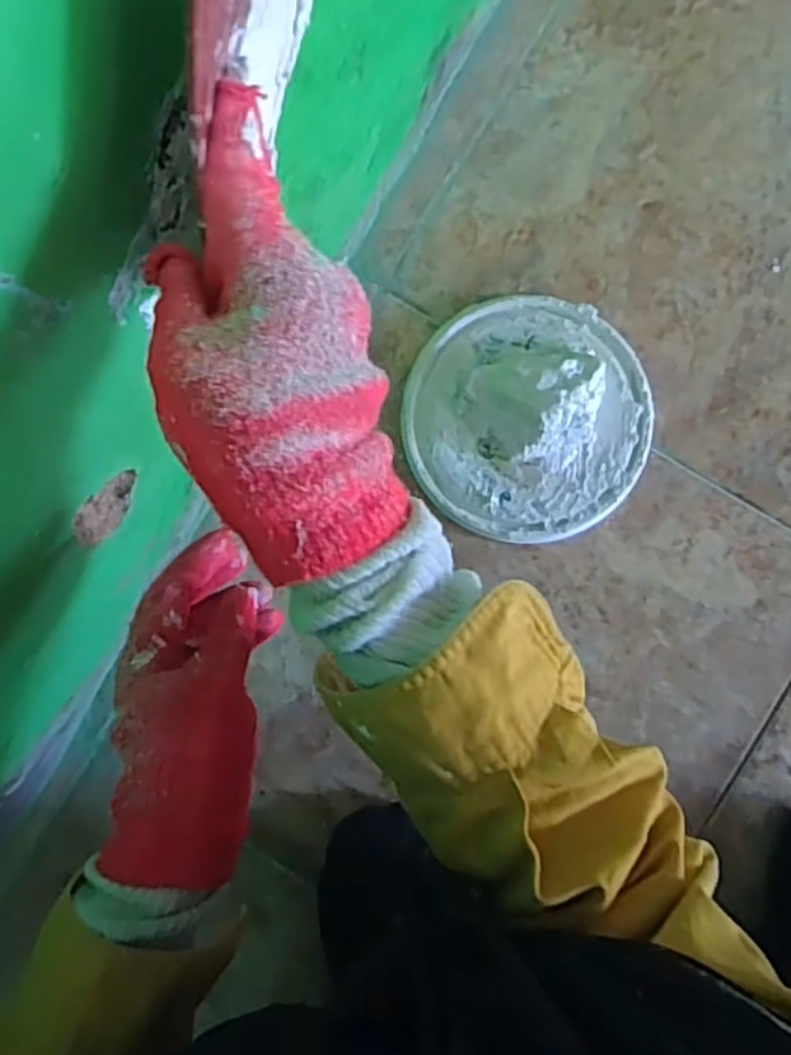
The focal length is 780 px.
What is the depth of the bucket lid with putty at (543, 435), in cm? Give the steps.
Opposite edges: (400, 419), (655, 419)
Actual size ~ 17.9 cm
Size in the image = 655 - 400 = 255 px
Distance from the camera = focal length * actual size / size in the image = 780 * 17.9 / 255 = 54.8 cm
